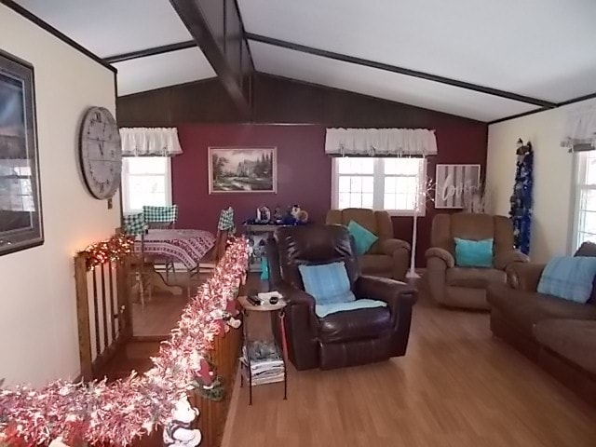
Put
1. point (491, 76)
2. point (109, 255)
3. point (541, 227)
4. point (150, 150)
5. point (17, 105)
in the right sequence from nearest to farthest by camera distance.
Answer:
point (17, 105), point (109, 255), point (491, 76), point (541, 227), point (150, 150)

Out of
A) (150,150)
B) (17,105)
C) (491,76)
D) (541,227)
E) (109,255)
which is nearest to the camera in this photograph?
(17,105)

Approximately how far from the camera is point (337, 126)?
22.9 ft

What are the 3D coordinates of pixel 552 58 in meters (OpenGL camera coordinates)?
(2.03, 1.32, -3.82)

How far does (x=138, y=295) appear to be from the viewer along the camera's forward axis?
564 centimetres

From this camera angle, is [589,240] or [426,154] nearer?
[589,240]

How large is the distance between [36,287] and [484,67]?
4.05 meters

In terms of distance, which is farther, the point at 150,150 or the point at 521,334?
the point at 150,150

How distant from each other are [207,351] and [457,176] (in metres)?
5.86

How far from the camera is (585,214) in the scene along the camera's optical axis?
4832 mm

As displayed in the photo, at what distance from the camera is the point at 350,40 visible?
434cm

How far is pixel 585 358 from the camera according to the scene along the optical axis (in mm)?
2938

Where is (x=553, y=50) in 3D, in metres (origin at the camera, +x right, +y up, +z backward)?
(1.95, 1.32, -3.65)

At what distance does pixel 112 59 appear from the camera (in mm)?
4648

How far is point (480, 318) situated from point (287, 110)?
388 cm

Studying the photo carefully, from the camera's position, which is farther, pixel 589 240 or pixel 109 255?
pixel 589 240

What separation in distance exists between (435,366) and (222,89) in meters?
4.90

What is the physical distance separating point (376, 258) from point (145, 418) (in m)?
4.38

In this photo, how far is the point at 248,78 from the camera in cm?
588

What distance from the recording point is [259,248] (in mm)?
6918

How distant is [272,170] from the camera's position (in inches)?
281

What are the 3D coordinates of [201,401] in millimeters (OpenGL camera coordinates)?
(-474, -877, -2350)

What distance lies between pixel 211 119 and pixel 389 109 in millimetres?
2595
